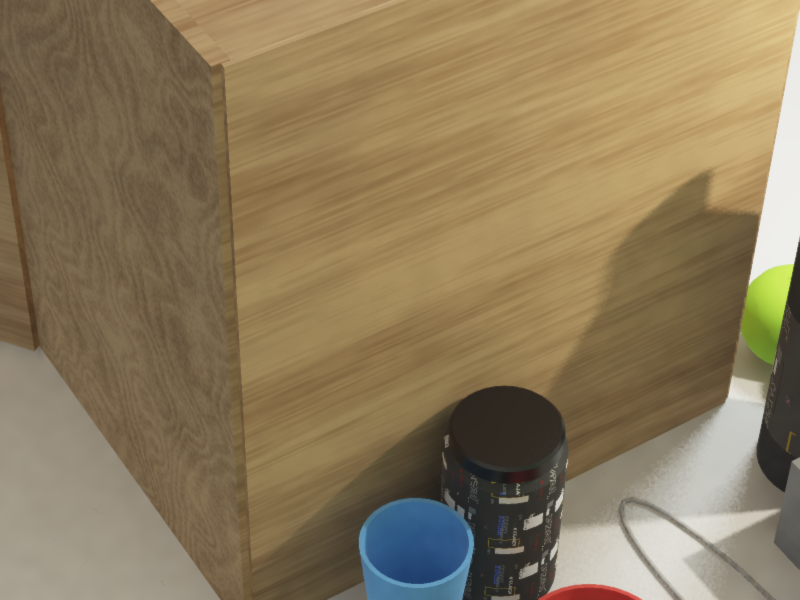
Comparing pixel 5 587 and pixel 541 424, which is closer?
pixel 541 424

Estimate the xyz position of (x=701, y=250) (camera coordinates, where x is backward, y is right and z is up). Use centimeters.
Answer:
(-138.6, 20.2, 3.3)

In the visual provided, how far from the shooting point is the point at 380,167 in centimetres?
115.4

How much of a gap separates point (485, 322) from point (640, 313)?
142 millimetres

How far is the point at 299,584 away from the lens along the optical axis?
1364 mm

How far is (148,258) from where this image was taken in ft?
4.092

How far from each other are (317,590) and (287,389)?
0.206 metres

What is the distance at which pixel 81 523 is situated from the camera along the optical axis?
1438 millimetres

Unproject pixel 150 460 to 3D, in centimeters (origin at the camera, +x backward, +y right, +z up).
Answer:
(-141.2, -17.0, -11.0)

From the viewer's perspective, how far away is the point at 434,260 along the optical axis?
1.232 meters

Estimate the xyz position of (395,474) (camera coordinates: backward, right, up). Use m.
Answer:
(-1.347, -0.003, -0.114)

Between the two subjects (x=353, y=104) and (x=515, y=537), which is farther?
(x=515, y=537)

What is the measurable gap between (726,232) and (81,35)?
460 millimetres

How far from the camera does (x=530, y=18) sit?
3.763ft

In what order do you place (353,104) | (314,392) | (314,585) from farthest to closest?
(314,585) > (314,392) > (353,104)

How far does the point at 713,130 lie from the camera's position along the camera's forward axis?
1.309m

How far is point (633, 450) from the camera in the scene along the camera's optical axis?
1494 millimetres

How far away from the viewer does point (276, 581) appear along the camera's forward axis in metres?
1.347

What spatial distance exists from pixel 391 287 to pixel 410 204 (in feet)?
0.201

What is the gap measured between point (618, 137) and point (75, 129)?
1.096 ft

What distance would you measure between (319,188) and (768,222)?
25.06 inches

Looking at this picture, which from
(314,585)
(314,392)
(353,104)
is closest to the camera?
(353,104)
